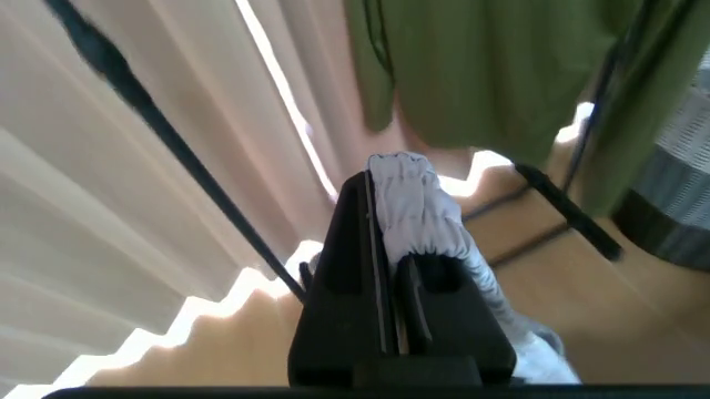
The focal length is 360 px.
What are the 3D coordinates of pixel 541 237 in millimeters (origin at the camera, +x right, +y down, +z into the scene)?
(499, 106, 941)

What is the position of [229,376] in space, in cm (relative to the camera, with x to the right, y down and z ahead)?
(-32.9, 48.3, 96.6)

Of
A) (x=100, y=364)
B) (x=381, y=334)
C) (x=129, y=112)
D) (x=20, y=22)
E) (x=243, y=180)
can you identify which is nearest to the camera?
(x=381, y=334)

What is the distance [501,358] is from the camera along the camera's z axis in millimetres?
68

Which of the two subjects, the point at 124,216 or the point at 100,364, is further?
the point at 100,364

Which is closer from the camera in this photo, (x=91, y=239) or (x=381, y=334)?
(x=381, y=334)

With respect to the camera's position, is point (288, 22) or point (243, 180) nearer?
point (288, 22)

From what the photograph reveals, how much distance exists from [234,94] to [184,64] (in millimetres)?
90

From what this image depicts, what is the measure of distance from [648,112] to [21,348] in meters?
1.35

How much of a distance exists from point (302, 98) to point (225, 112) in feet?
0.50

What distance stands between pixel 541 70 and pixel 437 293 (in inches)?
20.40

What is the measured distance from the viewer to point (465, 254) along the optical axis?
0.09m

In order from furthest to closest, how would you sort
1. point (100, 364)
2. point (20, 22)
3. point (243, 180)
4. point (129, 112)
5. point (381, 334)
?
point (100, 364), point (243, 180), point (129, 112), point (20, 22), point (381, 334)

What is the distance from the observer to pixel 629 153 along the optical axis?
52.1 cm

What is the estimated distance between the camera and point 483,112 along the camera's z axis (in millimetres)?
612

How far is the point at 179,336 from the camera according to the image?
3.476 feet

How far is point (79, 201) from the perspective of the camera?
0.63m

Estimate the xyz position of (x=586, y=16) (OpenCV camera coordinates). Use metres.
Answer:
(0.275, -0.213, 0.419)

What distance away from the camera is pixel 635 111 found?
477mm

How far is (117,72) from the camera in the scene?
1.170 feet

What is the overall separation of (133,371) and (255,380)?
38.6 centimetres

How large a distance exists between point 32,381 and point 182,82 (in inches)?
39.06

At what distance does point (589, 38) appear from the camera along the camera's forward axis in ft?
1.43
